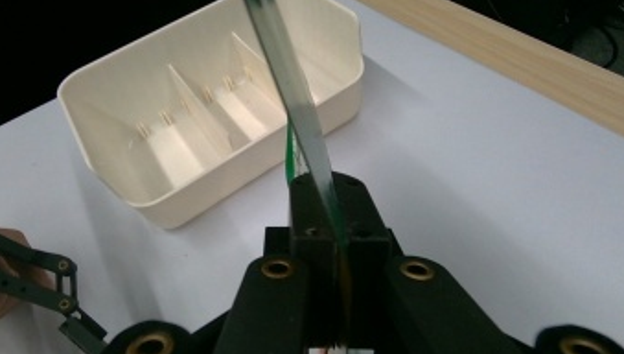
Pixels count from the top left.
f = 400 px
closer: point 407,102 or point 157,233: Point 157,233
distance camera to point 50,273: 24 cm
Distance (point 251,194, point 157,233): 9 cm
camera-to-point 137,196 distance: 33 cm
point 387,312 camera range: 7 cm
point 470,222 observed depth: 30 cm
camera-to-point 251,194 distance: 34 cm
